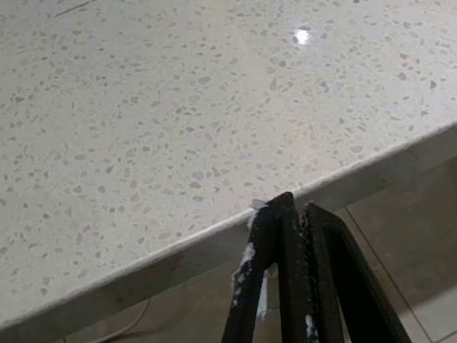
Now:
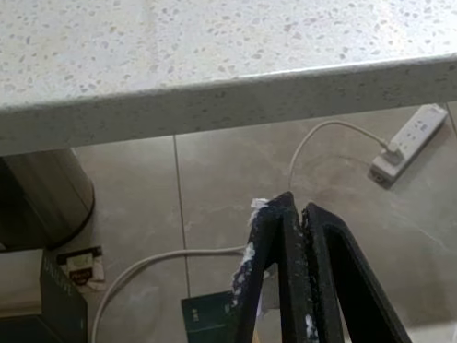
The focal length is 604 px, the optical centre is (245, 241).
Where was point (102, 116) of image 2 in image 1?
out of view
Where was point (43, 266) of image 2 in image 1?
out of view
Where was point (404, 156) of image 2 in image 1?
hidden
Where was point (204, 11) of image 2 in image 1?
out of view
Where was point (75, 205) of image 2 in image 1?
out of view
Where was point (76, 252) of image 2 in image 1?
out of view
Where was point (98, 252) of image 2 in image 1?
out of view
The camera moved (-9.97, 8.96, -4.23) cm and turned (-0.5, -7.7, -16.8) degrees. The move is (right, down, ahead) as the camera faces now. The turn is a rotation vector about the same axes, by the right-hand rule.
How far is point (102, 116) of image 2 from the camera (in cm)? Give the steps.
In image 1: out of view, so can't triangulate
Depth by eye: about 29.8 cm
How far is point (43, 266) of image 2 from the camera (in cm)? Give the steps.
In image 1: out of view, so can't triangulate
Depth by eye: about 90.6 cm
